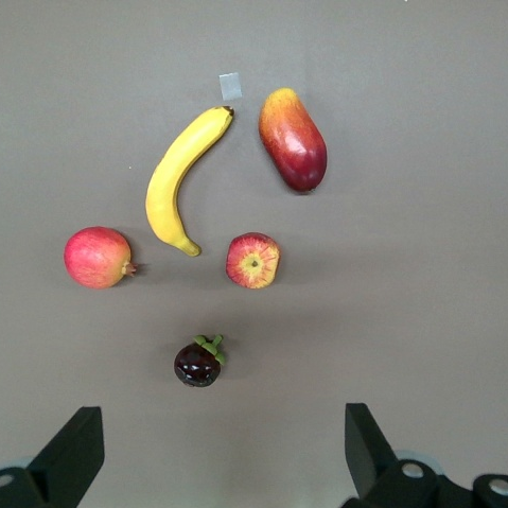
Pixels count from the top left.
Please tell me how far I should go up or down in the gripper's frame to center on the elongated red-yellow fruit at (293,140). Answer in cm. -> up by 16.9 cm
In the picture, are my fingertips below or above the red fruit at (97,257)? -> below
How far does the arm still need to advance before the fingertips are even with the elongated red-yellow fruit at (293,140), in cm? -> 31.5 cm
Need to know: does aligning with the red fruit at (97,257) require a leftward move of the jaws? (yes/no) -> yes
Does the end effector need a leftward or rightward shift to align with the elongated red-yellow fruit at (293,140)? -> right
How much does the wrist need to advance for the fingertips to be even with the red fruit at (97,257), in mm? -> 327 mm
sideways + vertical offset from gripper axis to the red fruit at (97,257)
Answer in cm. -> left by 17.5 cm and up by 3.6 cm
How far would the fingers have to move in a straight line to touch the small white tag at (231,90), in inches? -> 17.1 in
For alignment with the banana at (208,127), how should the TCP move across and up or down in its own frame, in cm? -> left by 4.2 cm and up by 18.8 cm
